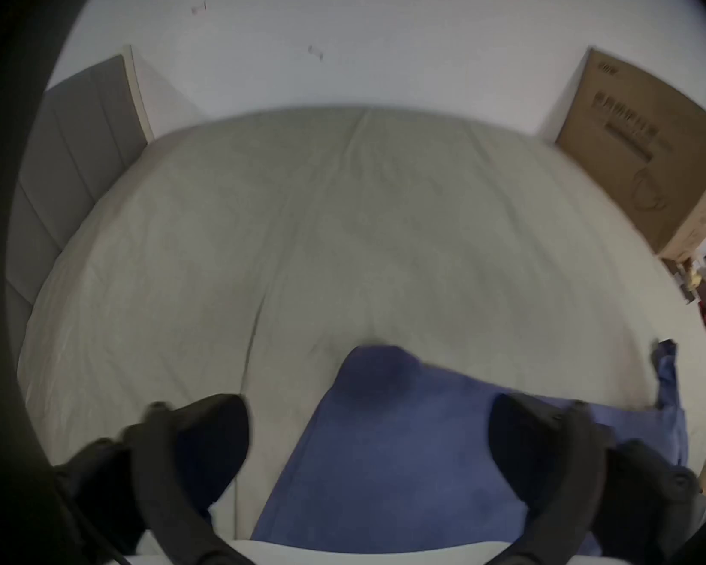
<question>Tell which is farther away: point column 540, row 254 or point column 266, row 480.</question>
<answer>point column 540, row 254</answer>
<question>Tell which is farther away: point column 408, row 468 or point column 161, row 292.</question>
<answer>point column 161, row 292</answer>
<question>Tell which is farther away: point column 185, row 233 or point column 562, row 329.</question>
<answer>point column 185, row 233</answer>
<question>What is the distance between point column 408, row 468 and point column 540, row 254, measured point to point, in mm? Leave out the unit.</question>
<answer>283</answer>
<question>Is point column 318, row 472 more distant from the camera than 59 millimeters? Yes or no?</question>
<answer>Yes</answer>
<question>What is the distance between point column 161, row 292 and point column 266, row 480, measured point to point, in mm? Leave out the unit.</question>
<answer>200</answer>
